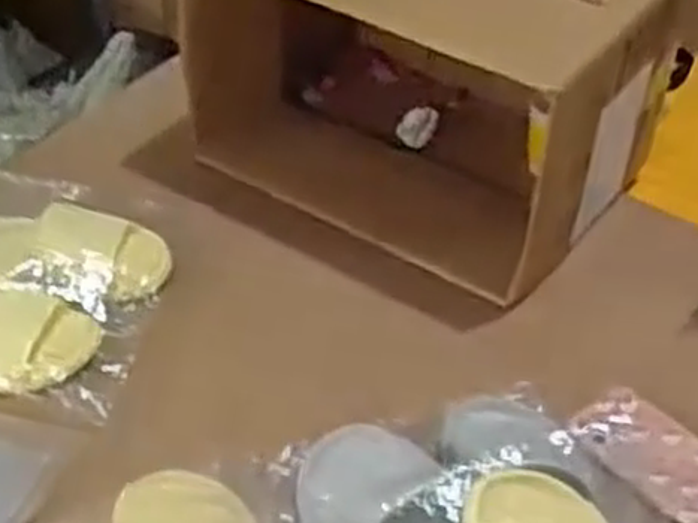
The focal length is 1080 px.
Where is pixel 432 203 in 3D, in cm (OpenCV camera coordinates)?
(8.5, -5.7, 111.7)

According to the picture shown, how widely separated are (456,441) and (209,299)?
1.262 ft

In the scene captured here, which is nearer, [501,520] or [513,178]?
[501,520]

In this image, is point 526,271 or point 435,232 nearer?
point 526,271

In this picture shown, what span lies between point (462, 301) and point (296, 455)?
0.229 meters

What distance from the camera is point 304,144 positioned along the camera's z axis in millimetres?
1156

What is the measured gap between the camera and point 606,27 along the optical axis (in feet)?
2.930

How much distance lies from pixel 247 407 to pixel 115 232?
0.848ft

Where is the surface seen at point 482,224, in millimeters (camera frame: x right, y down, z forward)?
(133, -35, 1094)

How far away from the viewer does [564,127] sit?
2.878 ft

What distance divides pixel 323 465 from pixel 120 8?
1.497 meters

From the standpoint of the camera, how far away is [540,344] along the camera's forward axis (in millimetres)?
1125

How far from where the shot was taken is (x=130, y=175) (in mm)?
1128

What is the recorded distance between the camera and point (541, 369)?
1124 mm

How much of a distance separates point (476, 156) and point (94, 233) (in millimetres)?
387

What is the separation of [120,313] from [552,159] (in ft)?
1.290

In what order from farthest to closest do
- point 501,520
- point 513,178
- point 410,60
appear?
point 410,60 > point 513,178 > point 501,520

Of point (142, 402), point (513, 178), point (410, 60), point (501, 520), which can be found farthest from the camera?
point (410, 60)

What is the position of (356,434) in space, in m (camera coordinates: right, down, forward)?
(0.006, 0.134, 0.826)

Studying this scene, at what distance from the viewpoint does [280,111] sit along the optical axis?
1168 millimetres

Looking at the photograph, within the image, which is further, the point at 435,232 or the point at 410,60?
the point at 410,60

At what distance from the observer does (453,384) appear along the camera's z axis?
1.163m

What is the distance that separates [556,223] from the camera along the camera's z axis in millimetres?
941
